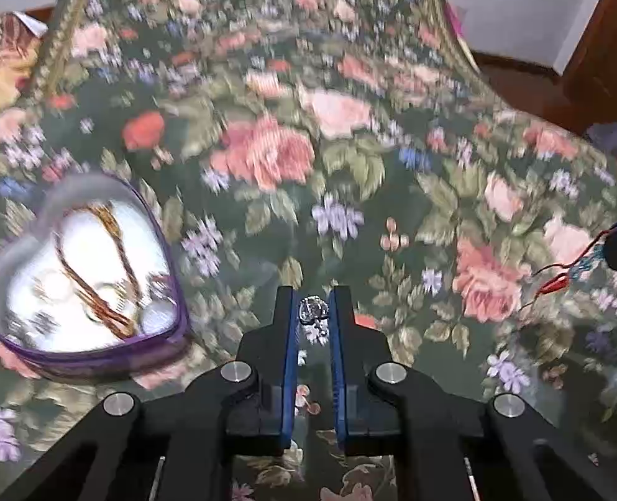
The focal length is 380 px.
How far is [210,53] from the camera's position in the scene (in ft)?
1.27

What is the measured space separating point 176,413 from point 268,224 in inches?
5.35

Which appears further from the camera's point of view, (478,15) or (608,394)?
(478,15)

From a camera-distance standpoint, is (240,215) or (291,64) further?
(291,64)

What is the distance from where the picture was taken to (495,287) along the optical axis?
21.6 centimetres

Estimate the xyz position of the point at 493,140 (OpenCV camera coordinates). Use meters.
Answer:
(0.146, -0.084, 0.268)

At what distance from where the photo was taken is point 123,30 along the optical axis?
38.0 cm

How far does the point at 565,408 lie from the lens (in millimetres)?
163

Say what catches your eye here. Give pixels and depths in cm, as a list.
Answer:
- heart-shaped box (85, 280): 15.1 cm
- floral bedspread (314, 126): 23.9 cm

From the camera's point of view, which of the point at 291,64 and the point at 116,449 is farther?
the point at 291,64

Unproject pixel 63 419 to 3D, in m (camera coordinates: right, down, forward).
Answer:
(-0.109, 0.080, 0.133)

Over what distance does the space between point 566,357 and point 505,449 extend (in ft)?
0.56

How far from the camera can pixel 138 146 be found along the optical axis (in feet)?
0.67

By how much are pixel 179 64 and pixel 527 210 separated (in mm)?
394

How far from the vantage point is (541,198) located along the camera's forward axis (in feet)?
0.79

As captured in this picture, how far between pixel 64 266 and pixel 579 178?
339 mm

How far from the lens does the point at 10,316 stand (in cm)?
13.2

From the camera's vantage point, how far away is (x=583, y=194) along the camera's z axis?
0.23 metres
